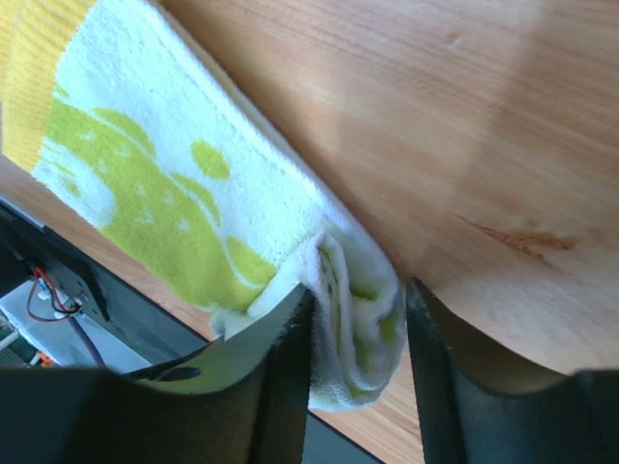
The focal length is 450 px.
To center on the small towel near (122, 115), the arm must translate left.
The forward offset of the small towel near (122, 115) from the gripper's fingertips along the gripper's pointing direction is 0.042m.
